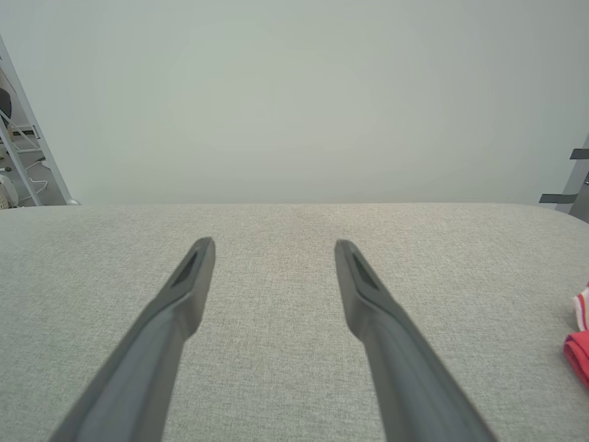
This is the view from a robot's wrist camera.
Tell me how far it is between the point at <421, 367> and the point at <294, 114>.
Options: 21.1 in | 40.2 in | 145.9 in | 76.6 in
21.1 in

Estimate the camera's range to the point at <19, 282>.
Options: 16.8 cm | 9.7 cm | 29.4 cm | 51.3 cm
29.4 cm

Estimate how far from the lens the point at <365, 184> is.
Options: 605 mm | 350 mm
605 mm

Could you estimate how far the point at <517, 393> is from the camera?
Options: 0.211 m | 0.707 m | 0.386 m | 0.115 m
0.211 m

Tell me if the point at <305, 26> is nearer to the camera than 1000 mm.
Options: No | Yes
Yes

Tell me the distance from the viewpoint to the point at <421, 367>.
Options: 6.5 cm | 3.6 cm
6.5 cm

